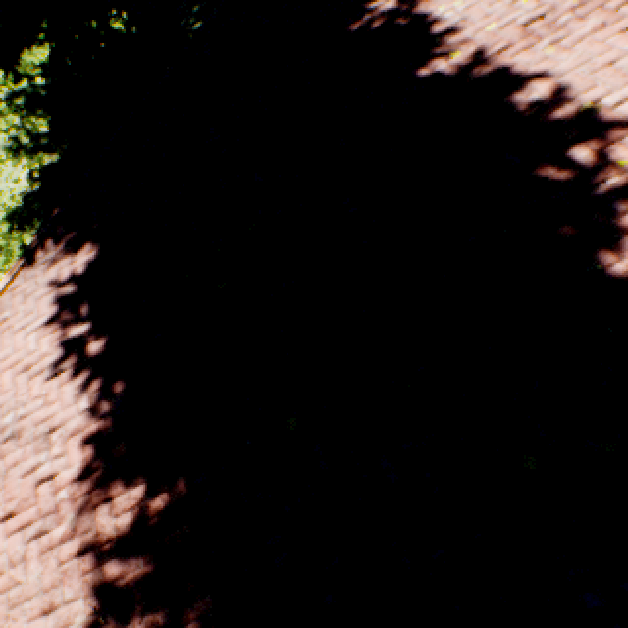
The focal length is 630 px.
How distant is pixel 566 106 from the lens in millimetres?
5209

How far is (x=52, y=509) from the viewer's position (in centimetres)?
471

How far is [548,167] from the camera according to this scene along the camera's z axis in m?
4.84

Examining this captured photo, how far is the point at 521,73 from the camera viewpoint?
575 centimetres

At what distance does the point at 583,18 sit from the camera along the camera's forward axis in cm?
589

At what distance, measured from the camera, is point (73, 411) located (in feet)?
17.6

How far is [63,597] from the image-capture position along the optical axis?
13.5 feet

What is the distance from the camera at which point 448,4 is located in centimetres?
707
